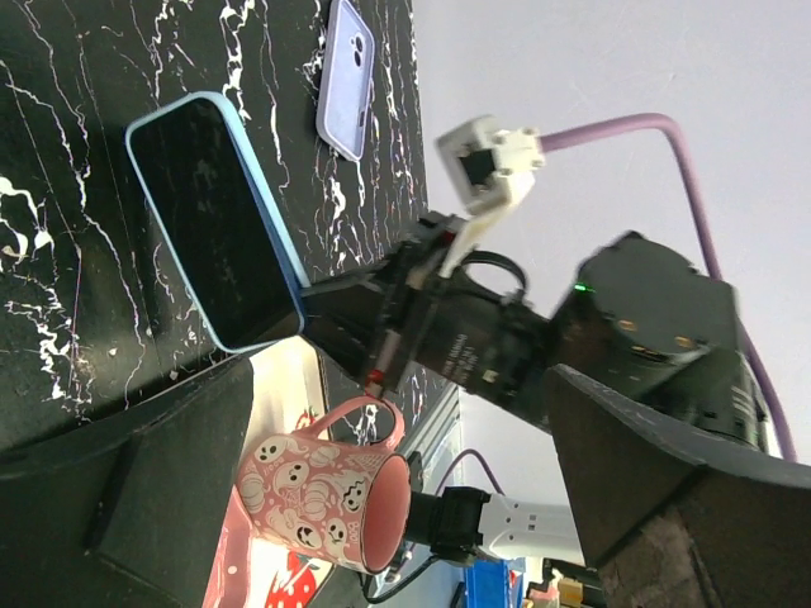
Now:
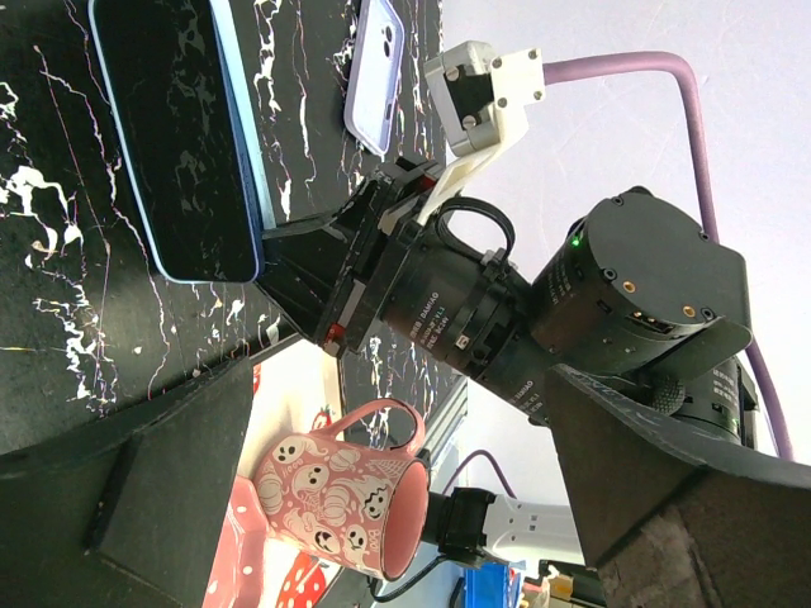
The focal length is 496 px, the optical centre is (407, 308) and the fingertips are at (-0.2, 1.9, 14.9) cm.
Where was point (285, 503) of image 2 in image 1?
[267, 501]
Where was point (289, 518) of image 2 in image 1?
[271, 516]
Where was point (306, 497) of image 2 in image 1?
[286, 494]
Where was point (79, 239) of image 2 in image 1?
[49, 244]
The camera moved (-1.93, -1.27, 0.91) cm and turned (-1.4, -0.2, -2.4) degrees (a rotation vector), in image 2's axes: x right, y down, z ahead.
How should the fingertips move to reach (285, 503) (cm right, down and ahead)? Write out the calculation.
Same point in image 1: (267, 501)
Lens distortion: small
Corrected for the turn = (267, 501) rotated by (1.4, 0.2, 2.4) degrees = (262, 481)
Disparity in x = 262 − 285 = -23 px
Pixels from centre = 262 − 407 = -145 px
Depth = (focal length × move right − pixels from centre × move ahead) / disparity = (496 × (-1.93) − (-145) × 0.91) / (-23) = (-957.28 − (-131.95)) / (-23) = -825.33 / (-23) = 35.9 cm
Right of the camera = (x − centre x) × depth / focal length = (285 − 407) × 35.9 / 496 = -8.8 cm
Down from the camera = (y − centre y) × depth / focal length = (503 − 308) × 35.9 / 496 = 14.1 cm
Offset = (right, down, depth) − fingertips = (-8.8, 14.1, 35.9) − (-0.2, 1.9, 14.9) = (-8.6, 12.2, 21.0) cm
Between the fingers? no
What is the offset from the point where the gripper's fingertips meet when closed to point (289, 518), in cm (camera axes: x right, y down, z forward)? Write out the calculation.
Same point in image 1: (271, 516)
Lens distortion: small
Corrected for the turn = (271, 516) rotated by (1.4, 0.2, 2.4) degrees = (266, 496)
Disparity in x = 266 − 289 = -23 px
Pixels from centre = 266 − 407 = -141 px
Depth = (focal length × move right − pixels from centre × move ahead) / disparity = (496 × (-1.93) − (-141) × 0.91) / (-23) = (-957.28 − (-128.31)) / (-23) = -828.97 / (-23) = 36.0 cm
Right of the camera ≈ -8.6 cm
Down from the camera ≈ 15.4 cm
Offset = (right, down, depth) − fingertips = (-8.6, 15.4, 36.0) − (-0.2, 1.9, 14.9) = (-8.4, 13.5, 21.1) cm
Between the fingers? no
